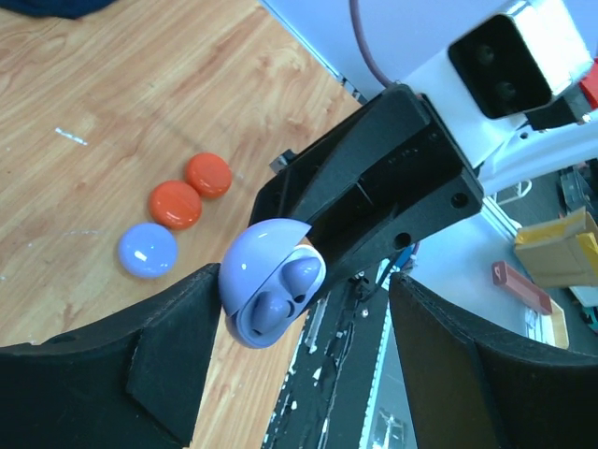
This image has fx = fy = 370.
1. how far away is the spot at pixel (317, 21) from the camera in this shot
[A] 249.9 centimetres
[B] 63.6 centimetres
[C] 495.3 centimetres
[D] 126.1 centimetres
B
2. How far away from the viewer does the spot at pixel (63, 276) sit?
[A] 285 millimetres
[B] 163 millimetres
A
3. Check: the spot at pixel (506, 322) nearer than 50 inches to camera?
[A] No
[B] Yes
B
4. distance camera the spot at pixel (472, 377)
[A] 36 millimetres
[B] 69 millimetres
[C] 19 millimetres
B
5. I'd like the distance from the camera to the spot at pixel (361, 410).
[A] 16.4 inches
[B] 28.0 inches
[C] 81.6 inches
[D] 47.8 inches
A
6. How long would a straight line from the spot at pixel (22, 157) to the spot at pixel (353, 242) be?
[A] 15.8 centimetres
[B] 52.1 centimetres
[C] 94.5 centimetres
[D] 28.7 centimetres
D
